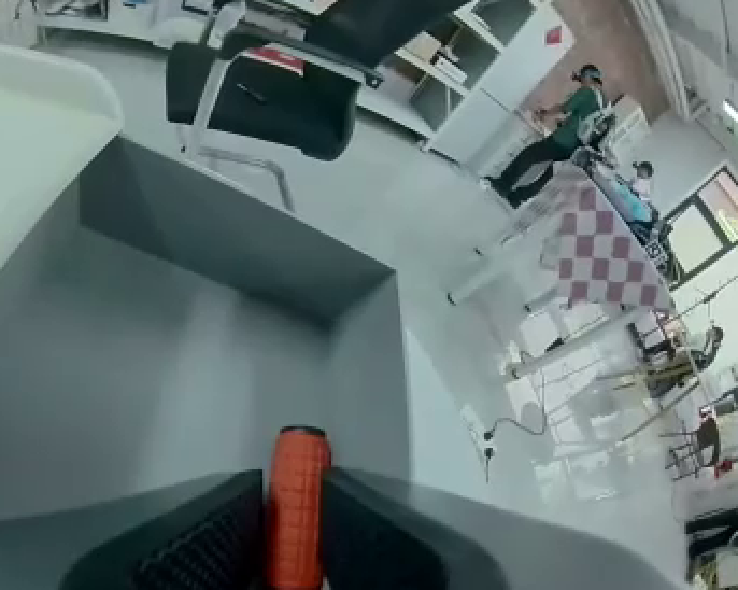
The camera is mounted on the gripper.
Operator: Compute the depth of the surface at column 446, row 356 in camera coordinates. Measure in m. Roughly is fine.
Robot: Maybe 1.35 meters.
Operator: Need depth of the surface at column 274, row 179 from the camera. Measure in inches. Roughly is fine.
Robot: Close to 52 inches.
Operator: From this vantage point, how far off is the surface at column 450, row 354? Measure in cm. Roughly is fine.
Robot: Roughly 137 centimeters.
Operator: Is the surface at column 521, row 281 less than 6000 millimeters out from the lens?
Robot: Yes.
